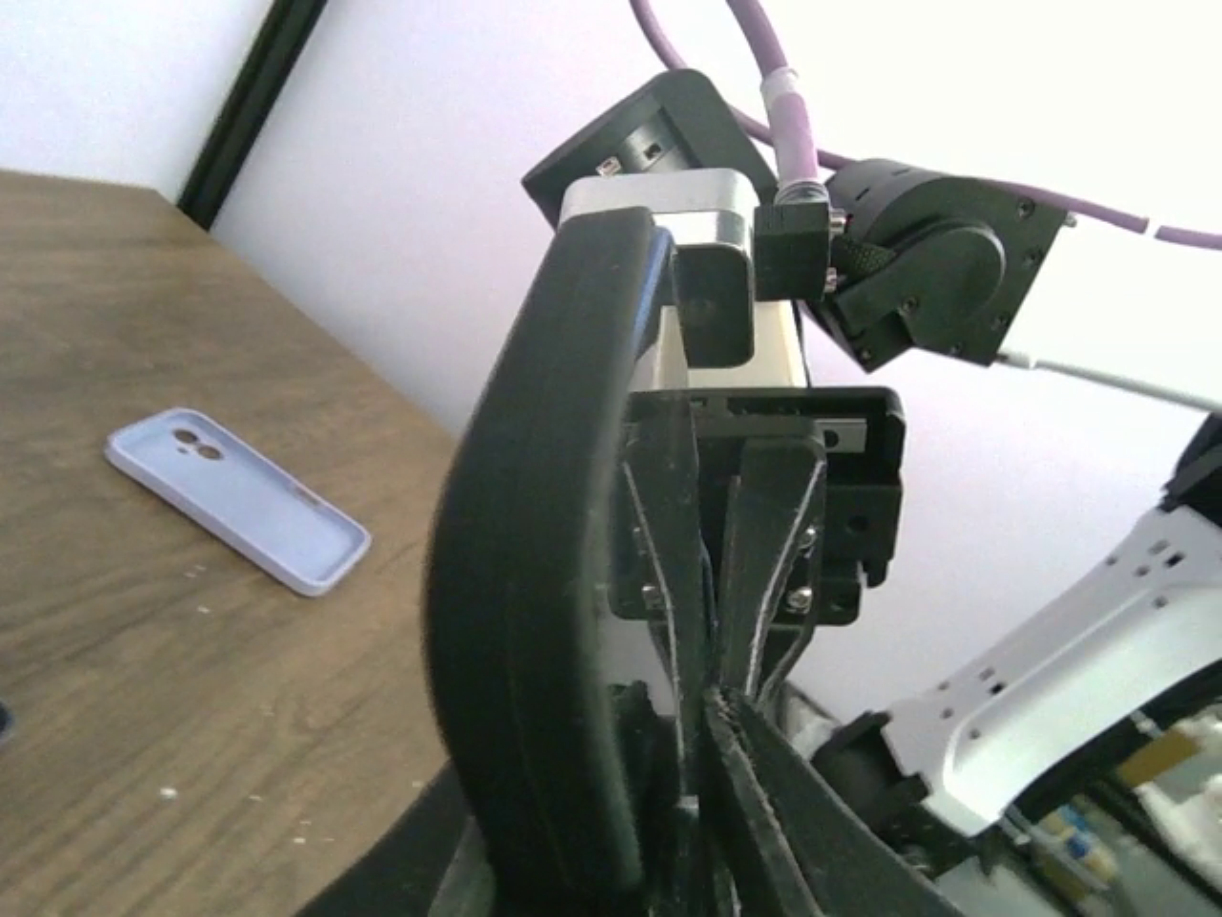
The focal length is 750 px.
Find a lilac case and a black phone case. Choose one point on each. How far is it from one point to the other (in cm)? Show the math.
Lilac case: pixel (233, 497), depth ≈ 46.3 cm
Black phone case: pixel (535, 631), depth ≈ 5.1 cm
Gap across the image ≈ 23.4 cm
Depth gap = 46.3 - 5.1 = 41.2 cm
Straight-line distance = sqrt(gap across the image^2 + depth gap^2) = sqrt(23.4^2 + 41.2^2) = 47.4 cm
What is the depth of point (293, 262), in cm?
78.1
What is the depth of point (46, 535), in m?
0.36
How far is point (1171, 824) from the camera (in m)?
1.12
